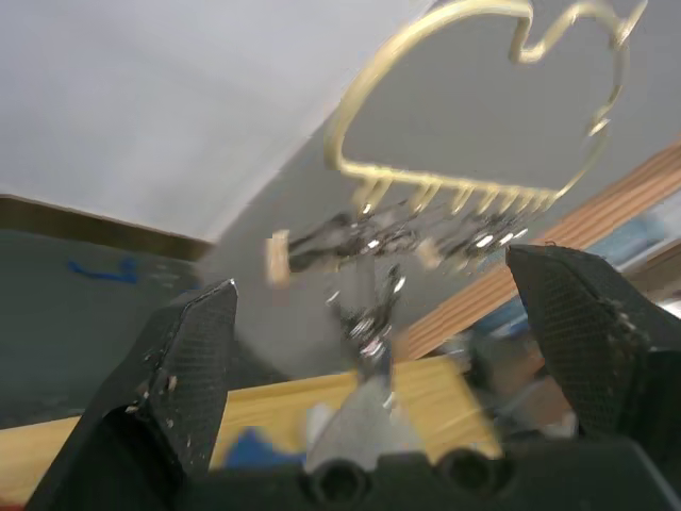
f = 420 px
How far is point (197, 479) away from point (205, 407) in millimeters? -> 21
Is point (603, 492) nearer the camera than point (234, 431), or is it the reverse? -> point (603, 492)
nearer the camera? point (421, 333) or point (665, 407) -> point (665, 407)
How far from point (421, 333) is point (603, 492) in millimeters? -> 575
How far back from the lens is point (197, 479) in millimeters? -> 59
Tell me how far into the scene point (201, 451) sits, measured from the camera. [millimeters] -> 74
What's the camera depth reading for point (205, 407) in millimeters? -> 79
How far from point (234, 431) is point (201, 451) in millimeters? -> 285
